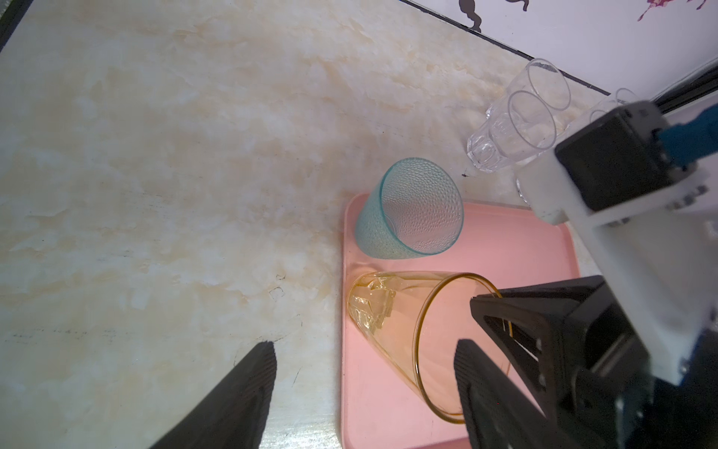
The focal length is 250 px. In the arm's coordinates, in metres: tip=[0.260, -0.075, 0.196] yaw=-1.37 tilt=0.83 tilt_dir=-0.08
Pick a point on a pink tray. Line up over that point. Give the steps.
Pink tray: pixel (512, 248)
Going straight down, the gripper lands at: (308, 323)
Error right in the picture ≈ 0.296 m
Error up in the picture ≈ 0.090 m
Picture right, in the arm's axes = (cos(yaw), sin(yaw)) = (cos(-1.37), sin(-1.37)) = (0.199, -0.980)
Picture up, in the arm's axes = (-sin(yaw), cos(yaw)) = (0.980, 0.199)
Move = error right × picture right + error up × picture up = 0.296 × (0.199, -0.980) + 0.090 × (0.980, 0.199) = (0.147, -0.272) m
Target = tip + move = (0.260, -0.075) + (0.147, -0.272) = (0.407, -0.347) m
Length of the move = √(0.147² + (-0.272)²) = 0.309 m
Already lined up (within 0.02 m)? 0.309 ≥ 0.02, so no
